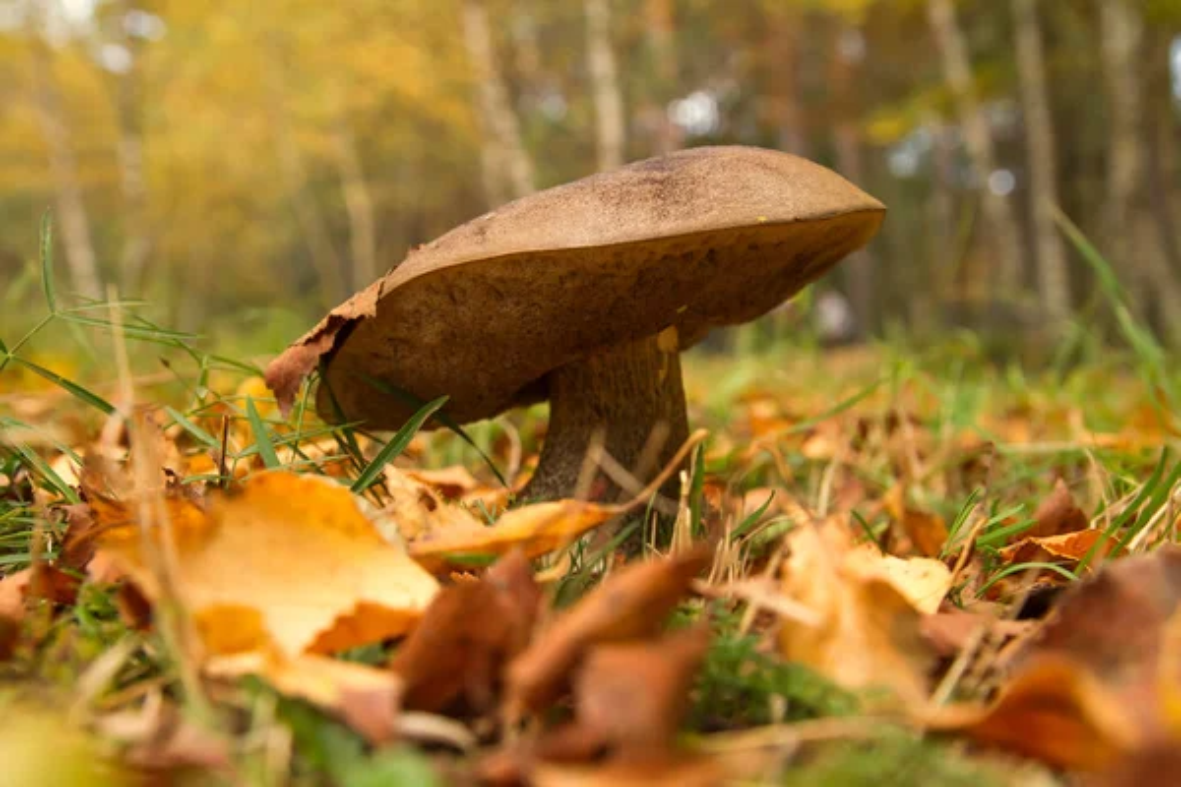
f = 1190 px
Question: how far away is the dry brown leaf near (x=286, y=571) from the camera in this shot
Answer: 0.162 metres

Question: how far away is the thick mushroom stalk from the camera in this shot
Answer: 0.262 metres

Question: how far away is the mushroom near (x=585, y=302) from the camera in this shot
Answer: 0.223 metres

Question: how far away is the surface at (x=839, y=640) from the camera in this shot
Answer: 0.160 metres

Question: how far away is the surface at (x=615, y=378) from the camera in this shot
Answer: 0.261 metres

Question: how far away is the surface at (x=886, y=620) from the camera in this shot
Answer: 0.160 metres

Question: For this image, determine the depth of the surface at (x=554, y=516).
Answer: 0.182 metres

